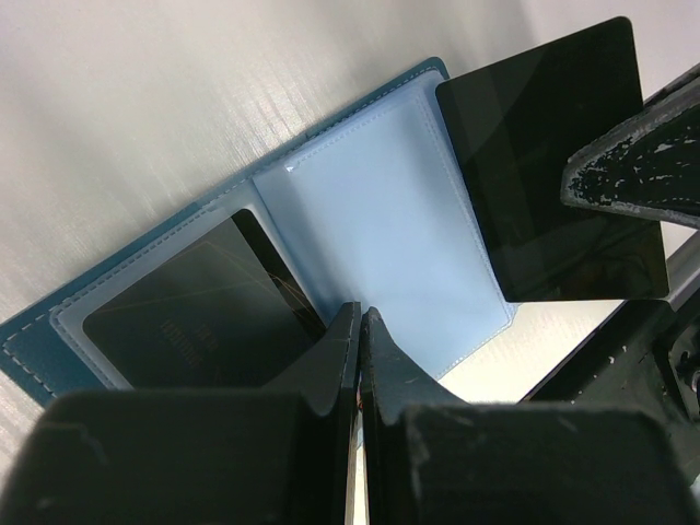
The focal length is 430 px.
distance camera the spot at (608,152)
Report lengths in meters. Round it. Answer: 0.11 meters.
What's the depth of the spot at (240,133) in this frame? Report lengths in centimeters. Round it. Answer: 13 centimeters.
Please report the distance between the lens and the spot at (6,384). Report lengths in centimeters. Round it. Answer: 11 centimeters.
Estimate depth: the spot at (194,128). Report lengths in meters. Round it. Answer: 0.13 meters.
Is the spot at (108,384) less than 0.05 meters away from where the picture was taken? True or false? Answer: False.
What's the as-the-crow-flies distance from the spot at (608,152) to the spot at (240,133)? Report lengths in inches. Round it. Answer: 4 inches.
